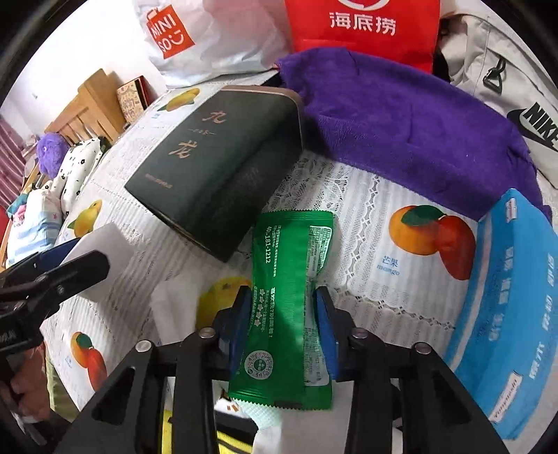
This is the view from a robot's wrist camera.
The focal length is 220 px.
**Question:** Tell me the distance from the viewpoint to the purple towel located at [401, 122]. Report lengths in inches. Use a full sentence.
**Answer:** Measured from the camera, the purple towel located at [401, 122] is 6.9 in away.

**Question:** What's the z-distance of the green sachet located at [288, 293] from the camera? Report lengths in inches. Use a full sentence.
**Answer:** From the lens, the green sachet located at [288, 293] is about 4.4 in away.

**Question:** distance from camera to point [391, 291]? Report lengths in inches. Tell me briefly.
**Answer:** The depth of point [391, 291] is 4.9 in.

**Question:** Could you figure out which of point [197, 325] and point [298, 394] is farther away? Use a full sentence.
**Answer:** From the camera's viewpoint, the farther of point [197, 325] and point [298, 394] is point [197, 325].

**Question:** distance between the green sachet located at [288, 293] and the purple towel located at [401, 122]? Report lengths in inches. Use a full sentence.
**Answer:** The direct distance between the green sachet located at [288, 293] and the purple towel located at [401, 122] works out to 7.9 in.

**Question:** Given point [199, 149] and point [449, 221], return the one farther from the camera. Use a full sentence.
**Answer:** Between point [449, 221] and point [199, 149], the one that lies farther from the camera is point [449, 221].

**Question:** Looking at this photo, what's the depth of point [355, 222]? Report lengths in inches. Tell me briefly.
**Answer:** The picture puts point [355, 222] at a depth of 5.8 in.

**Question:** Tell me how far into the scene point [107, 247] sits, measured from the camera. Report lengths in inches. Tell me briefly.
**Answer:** The distance from the camera to point [107, 247] is 4.0 in.

